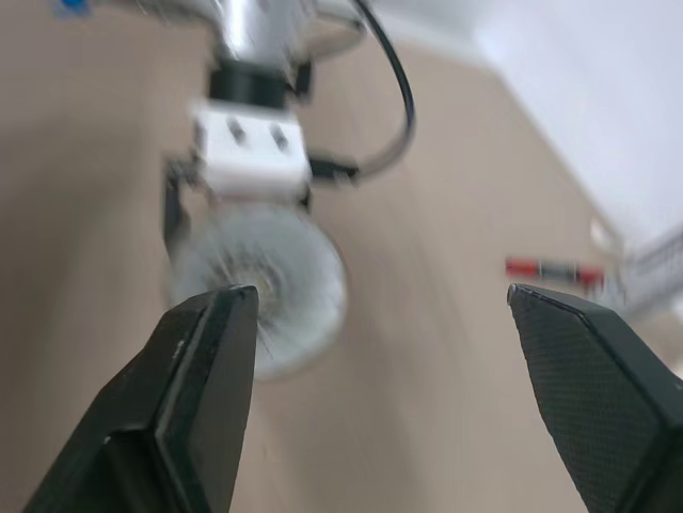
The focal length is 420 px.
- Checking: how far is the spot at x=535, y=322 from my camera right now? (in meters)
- 0.092 m
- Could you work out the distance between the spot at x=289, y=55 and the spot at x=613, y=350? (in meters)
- 0.211 m
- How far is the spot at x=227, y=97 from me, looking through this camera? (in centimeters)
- 21.4 cm
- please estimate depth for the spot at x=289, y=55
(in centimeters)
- 22.2 cm
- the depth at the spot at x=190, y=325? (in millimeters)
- 70 mm
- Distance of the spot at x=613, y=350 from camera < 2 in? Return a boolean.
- false
